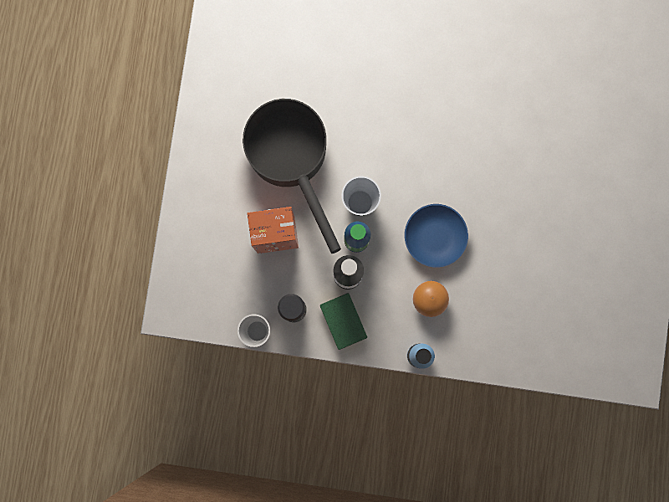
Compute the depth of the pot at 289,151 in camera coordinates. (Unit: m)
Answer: The pot at 289,151 is at a depth of 2.25 m.
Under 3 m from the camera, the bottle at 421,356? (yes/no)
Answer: yes
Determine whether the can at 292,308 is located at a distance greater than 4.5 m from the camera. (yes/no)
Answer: no
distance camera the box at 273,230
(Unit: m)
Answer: The distance from the camera to the box at 273,230 is 2.06 m.
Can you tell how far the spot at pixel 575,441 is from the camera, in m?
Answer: In camera coordinates, the spot at pixel 575,441 has a depth of 2.84 m.
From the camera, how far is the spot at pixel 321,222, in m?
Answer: From the lens, the spot at pixel 321,222 is about 2.13 m away.
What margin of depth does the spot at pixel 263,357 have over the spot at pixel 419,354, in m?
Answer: The spot at pixel 263,357 is more remote from the camera than the spot at pixel 419,354 by 0.77 m.
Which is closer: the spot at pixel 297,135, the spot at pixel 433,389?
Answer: In the comparison between the spot at pixel 297,135 and the spot at pixel 433,389, the closer to the camera is the spot at pixel 297,135.
